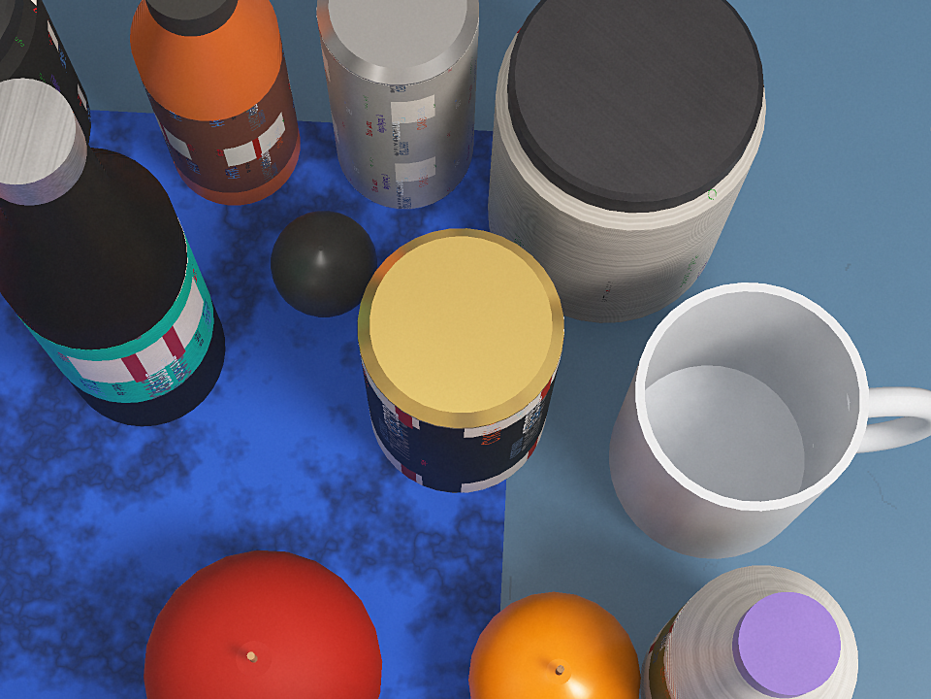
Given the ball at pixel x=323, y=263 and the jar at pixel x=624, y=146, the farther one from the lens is the ball.
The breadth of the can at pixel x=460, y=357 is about 6.3 centimeters.
